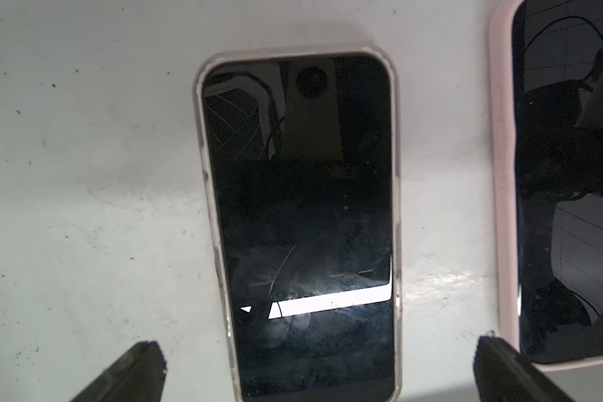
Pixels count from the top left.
lateral gap to the phone located at (298,111) (millimetres) = 3 to the left
the phone located at (298,111) z distance from camera (millimetres) = 127
